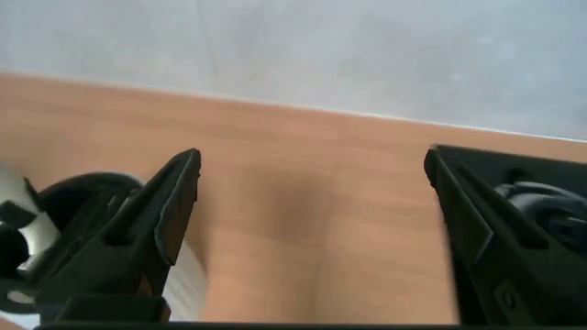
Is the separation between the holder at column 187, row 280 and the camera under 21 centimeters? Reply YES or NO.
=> NO
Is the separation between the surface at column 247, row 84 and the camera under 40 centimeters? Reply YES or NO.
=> NO
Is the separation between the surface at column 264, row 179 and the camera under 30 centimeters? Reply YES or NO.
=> NO
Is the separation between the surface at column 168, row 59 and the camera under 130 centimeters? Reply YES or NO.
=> YES
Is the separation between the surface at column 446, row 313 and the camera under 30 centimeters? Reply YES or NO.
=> NO
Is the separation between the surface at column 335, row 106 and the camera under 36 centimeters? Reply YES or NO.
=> NO
